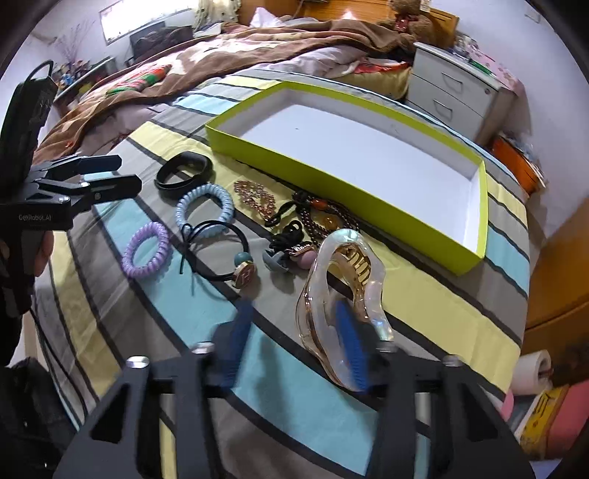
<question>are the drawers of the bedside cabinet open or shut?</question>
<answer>The cabinet drawers are shut.</answer>
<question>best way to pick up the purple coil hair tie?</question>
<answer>Pinch the coil gently from above.</answer>
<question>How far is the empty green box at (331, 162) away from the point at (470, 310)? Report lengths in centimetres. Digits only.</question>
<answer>18.3</answer>
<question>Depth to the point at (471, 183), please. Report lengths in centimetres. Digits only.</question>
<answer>19.9</answer>
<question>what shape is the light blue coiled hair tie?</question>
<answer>a round ring</answer>
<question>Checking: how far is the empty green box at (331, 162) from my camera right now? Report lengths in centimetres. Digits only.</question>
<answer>20.7</answer>
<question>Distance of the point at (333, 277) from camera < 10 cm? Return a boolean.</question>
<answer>false</answer>
